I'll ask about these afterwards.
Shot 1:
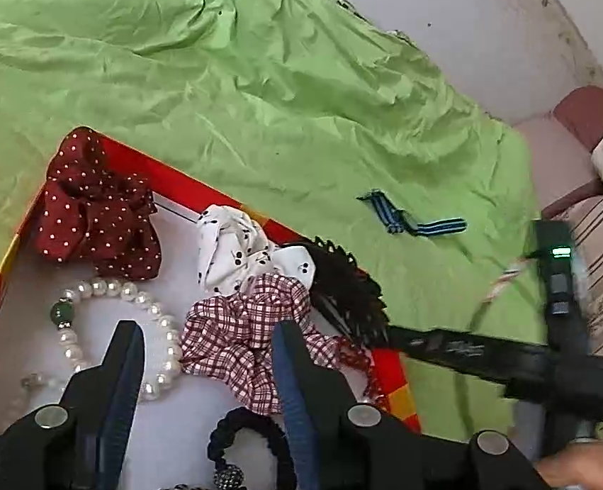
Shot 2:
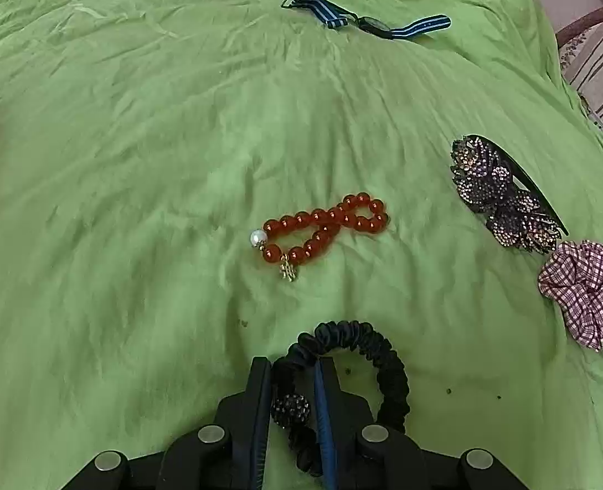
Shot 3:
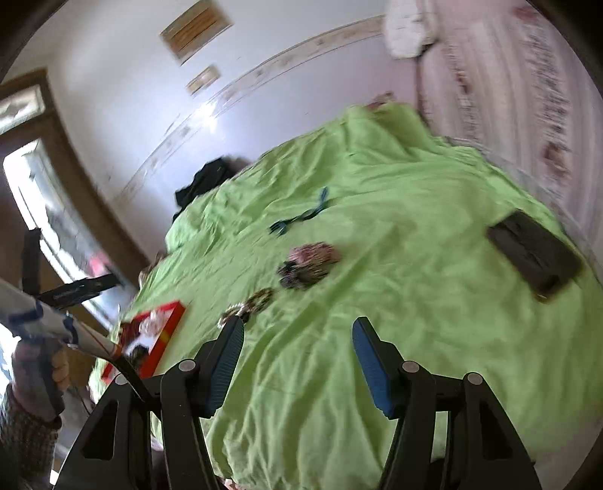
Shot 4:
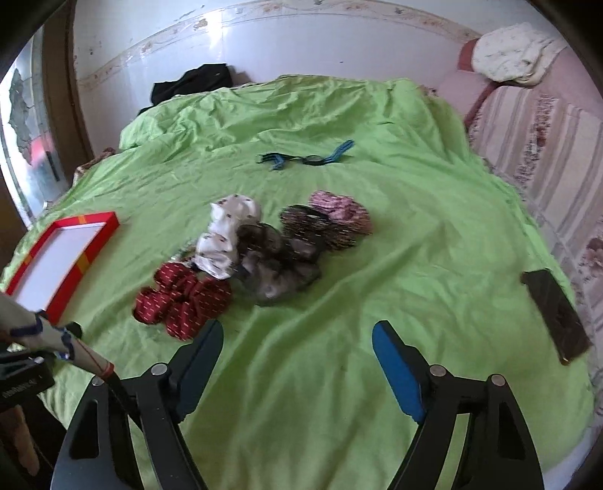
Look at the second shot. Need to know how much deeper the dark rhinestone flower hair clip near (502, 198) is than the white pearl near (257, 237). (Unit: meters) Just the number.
0.048

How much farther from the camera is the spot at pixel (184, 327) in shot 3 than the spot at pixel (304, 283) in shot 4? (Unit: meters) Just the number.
0.276

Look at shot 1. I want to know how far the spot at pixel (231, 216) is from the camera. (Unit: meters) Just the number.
0.274

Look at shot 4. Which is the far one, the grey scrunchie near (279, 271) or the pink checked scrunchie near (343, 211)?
pink checked scrunchie

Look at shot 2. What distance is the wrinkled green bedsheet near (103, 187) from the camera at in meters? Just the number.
0.133

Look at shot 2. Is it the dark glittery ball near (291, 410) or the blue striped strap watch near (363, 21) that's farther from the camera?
blue striped strap watch

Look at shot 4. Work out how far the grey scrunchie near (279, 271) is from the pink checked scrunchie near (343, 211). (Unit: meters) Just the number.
0.094

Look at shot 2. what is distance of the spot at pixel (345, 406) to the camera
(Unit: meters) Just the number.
0.086

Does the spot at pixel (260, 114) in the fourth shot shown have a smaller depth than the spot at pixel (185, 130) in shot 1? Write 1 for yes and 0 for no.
0

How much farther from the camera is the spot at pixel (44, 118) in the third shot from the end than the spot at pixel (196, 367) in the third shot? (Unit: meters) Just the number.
0.073

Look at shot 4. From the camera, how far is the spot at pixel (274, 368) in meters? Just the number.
0.170

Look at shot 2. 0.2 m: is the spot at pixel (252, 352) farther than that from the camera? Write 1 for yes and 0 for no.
0

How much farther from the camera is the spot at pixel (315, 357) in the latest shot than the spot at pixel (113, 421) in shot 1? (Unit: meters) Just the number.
0.100

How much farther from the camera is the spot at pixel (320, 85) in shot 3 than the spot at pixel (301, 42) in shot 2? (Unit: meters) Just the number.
0.512

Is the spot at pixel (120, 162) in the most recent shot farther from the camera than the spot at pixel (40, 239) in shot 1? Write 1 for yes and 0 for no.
1

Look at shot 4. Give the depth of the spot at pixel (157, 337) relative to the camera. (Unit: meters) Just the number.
0.190

